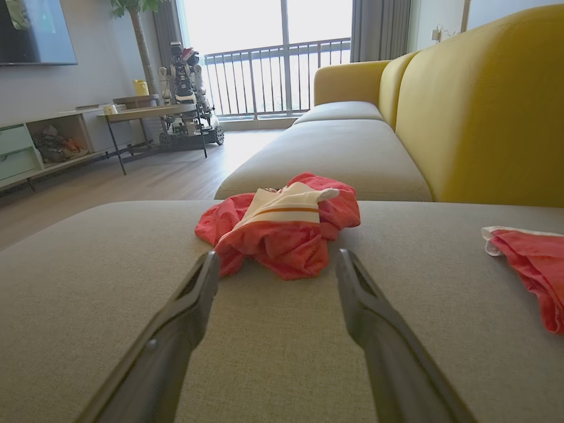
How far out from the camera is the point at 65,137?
253.7 centimetres

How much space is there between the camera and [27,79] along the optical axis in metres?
2.378

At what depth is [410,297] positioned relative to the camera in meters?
0.284

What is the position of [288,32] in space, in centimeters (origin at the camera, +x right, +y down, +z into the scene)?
(8.6, -230.8, 375.5)

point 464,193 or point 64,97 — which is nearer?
point 464,193

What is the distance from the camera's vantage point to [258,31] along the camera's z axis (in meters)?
3.810

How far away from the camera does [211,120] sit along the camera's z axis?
3.250 meters

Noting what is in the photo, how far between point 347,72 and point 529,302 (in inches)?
111.20

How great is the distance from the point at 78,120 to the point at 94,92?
747 mm

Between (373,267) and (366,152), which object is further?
(366,152)

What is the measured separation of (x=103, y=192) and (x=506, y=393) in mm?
2369

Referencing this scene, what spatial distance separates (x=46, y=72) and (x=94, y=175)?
1.089m

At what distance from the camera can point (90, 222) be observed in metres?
0.535

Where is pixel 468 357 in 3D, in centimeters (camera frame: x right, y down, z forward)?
(14.4, 11.3, 22.7)

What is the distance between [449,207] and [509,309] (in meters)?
0.247

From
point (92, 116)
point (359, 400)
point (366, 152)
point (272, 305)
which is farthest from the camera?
point (92, 116)

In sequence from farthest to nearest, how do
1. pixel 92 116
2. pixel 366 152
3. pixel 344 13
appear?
pixel 344 13 > pixel 92 116 > pixel 366 152

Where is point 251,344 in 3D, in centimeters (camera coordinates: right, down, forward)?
(-2.7, 11.6, 25.5)

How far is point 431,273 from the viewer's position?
0.312 metres

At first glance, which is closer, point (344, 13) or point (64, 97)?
point (64, 97)

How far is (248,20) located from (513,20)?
3.976 metres

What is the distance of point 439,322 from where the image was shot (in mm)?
257

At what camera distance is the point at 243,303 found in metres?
0.295
